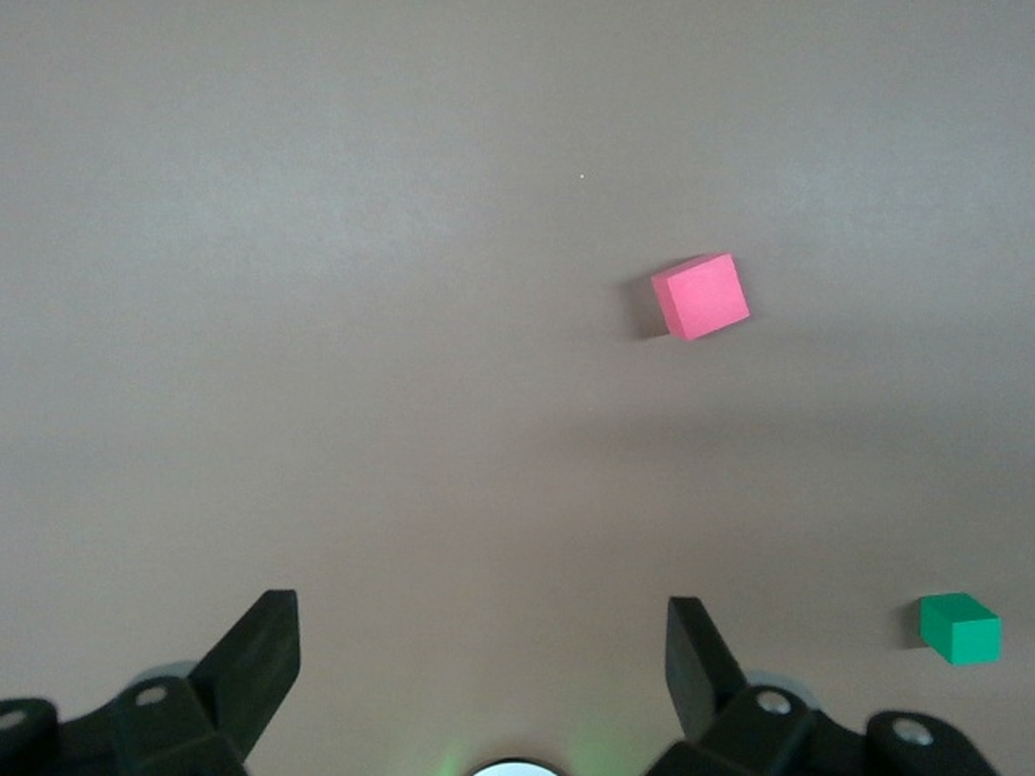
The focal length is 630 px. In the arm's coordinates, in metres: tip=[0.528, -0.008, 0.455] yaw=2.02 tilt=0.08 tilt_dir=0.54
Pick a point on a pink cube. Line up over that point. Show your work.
Pink cube: pixel (699, 291)
Spot straight below the gripper: (508, 380)
Gap right in the picture ≈ 0.169 m
Gap up in the picture ≈ 0.083 m
Picture right, in the arm's axes = (cos(yaw), sin(yaw)) = (cos(2.02), sin(2.02)) = (-0.434, 0.901)
Picture up, in the arm's axes = (-sin(yaw), cos(yaw)) = (-0.901, -0.434)
Move = gap right · picture right + gap up · picture up = 0.169 · (-0.434, 0.901) + 0.083 · (-0.901, -0.434) = (-0.148, 0.116) m
Goal = tip + move = (0.528, -0.008) + (-0.148, 0.116) = (0.380, 0.108) m
Length of the move = √((-0.148)² + 0.116²) = 0.188 m
Lined up before moving (within 0.02 m)? 0.188 ≥ 0.02, so no
